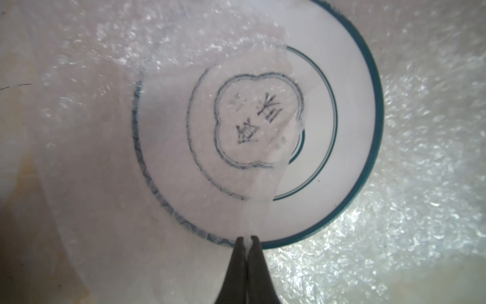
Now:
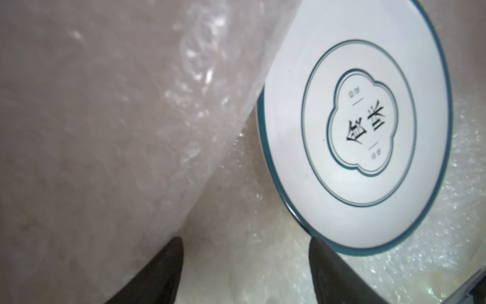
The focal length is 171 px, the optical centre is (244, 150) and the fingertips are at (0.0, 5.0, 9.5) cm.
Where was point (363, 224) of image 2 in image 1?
[278, 217]
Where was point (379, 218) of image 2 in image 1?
[299, 206]
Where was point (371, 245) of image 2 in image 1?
[288, 235]
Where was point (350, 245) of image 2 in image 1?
[266, 240]
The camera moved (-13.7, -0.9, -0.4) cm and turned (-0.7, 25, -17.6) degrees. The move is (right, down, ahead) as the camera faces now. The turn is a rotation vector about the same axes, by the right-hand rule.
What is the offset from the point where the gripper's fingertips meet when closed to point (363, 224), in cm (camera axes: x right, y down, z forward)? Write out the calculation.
In image 1: (278, 217)
Lens distortion: small
With the camera's turn undone = (278, 217) rotated by (0.7, -25, 17.6) degrees = (181, 213)
Parallax in x = 181 - 363 = -182 px
Pixels from centre = 181 - 244 = -63 px
Depth = (focal length * move right - pixels from centre * move ahead) / parallax = (171 * (-13.7) - (-63) * (-0.4)) / (-182) = (-2342.7 - 25.2) / (-182) = -2367.9 / (-182) = 13.0 cm
Right of the camera: about 9.0 cm
Down from the camera: about 5.3 cm
From the fingertips = (right, down, depth) - fingertips = (9.0, 5.3, 13.0) - (0.0, 5.0, 9.5) = (9.0, 0.3, 3.5) cm
Would closing now pinch that exact spot? no
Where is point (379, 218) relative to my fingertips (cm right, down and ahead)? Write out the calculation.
In image 1: (299, 206)
Lens distortion: small
With the camera's turn undone = (299, 206) rotated by (0.7, -25, 17.6) degrees = (205, 205)
Parallax in x = 205 - 379 = -174 px
Pixels from centre = 205 - 244 = -39 px
Depth = (focal length * move right - pixels from centre * move ahead) / parallax = (171 * (-13.7) - (-39) * (-0.4)) / (-174) = (-2342.7 - 15.6) / (-174) = -2358.3 / (-174) = 13.6 cm
Right of the camera: about 10.8 cm
Down from the camera: about 5.1 cm
From the fingertips = (right, down, depth) - fingertips = (10.8, 5.1, 13.6) - (0.0, 5.0, 9.5) = (10.8, 0.1, 4.1) cm
Would closing now pinch that exact spot? no
